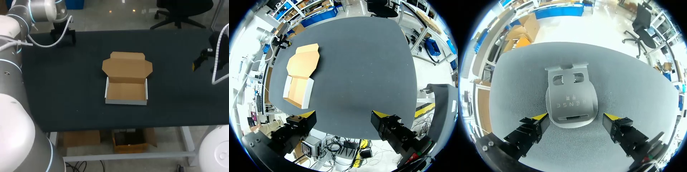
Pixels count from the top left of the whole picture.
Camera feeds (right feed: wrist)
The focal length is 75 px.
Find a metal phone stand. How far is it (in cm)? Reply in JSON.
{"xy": [571, 100], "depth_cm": 10.1}
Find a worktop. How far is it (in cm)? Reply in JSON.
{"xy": [511, 93], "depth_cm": 12.3}
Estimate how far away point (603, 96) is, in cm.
12.6
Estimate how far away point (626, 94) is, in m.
0.127
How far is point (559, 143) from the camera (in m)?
0.113
